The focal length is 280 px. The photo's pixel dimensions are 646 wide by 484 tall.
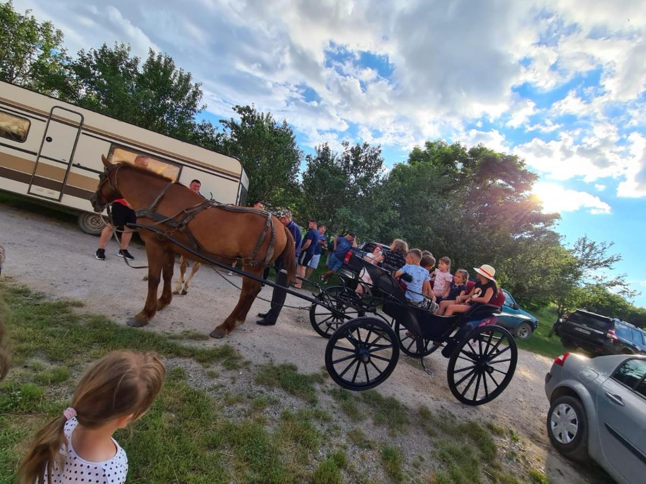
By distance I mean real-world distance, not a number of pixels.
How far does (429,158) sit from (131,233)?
24265mm

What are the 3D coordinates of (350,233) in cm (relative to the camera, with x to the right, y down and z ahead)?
(97, -29, 975)

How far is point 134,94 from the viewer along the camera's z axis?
11.9 metres

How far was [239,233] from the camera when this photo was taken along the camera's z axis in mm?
4055

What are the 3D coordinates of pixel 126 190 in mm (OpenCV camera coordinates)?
(-2823, -740, 4012)

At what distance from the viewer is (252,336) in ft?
14.1

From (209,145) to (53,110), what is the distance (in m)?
6.37

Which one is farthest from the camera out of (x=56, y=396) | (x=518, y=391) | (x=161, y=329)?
(x=518, y=391)

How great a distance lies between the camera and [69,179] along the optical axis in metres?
7.04

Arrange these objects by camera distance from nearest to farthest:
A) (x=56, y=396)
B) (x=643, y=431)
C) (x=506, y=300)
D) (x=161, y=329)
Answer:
(x=56, y=396) → (x=643, y=431) → (x=161, y=329) → (x=506, y=300)

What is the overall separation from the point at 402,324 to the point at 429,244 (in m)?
8.94

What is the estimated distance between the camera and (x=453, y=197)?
14039mm

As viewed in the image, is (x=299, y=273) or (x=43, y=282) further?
(x=299, y=273)

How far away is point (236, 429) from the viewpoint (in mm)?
2393

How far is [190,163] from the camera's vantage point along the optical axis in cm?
781

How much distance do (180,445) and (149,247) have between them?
2686 millimetres

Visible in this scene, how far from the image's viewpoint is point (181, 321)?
418 cm

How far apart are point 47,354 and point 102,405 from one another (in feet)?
8.33

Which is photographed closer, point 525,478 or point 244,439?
point 244,439

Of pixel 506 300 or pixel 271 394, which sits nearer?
pixel 271 394

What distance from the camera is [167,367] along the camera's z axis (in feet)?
9.91

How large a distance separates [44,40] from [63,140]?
14.0 meters

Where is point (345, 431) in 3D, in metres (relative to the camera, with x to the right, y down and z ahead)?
(0.22, 1.89, 2.78)
